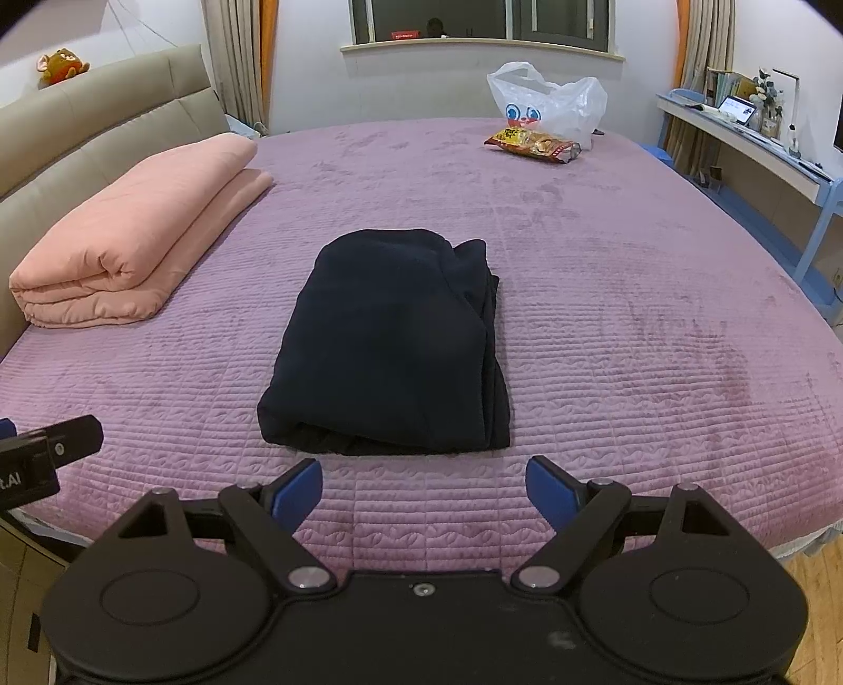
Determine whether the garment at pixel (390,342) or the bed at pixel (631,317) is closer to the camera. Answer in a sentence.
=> In this photo, of the garment at pixel (390,342) and the bed at pixel (631,317), the one closer to the camera is the garment.
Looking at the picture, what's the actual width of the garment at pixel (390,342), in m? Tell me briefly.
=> Width-wise, the garment at pixel (390,342) comes in at 0.24 meters.
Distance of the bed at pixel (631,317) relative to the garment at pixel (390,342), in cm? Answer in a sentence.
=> The distance of the garment at pixel (390,342) from the bed at pixel (631,317) is about 35 centimeters.
